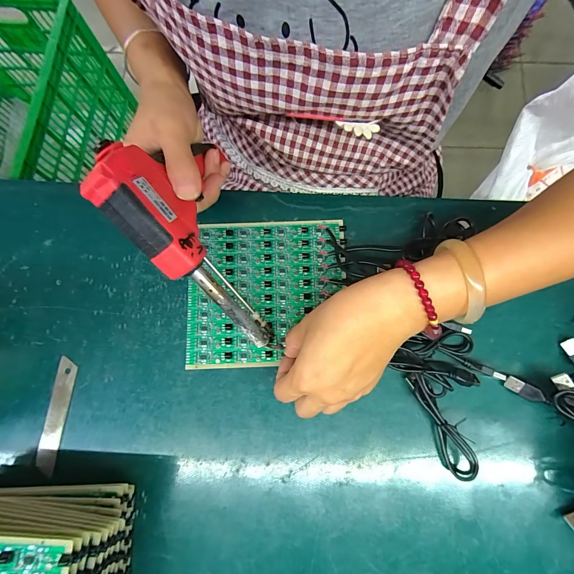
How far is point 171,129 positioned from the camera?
0.755 feet

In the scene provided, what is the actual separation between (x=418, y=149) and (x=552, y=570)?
0.388m

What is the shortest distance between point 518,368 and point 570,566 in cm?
16.7

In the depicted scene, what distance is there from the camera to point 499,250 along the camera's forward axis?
18.1 centimetres

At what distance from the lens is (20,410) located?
289mm

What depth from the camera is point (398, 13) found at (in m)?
0.170

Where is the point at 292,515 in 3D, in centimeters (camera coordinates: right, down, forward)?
(0.6, 19.8, 25.3)

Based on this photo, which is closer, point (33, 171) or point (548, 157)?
point (548, 157)

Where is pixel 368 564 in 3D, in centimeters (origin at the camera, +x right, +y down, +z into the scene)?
(7.0, 23.5, 24.0)

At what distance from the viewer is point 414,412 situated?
0.264m

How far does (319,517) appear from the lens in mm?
251

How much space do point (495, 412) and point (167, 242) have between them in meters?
0.312

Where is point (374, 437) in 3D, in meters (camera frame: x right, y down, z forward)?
(0.080, 0.137, 0.262)

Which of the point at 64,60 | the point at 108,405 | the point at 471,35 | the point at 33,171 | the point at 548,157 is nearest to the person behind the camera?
the point at 471,35

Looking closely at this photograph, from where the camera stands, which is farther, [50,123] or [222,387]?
[50,123]

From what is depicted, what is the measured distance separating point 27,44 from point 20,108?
27.4cm

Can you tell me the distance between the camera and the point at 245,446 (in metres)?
0.269

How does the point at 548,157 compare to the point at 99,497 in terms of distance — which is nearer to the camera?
the point at 99,497

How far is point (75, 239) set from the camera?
1.067ft

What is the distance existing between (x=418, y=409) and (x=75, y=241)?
1.226ft

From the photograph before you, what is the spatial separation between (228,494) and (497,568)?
9.35 inches

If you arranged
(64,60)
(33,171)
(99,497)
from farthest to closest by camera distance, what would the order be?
1. (64,60)
2. (33,171)
3. (99,497)

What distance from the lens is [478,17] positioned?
168 millimetres
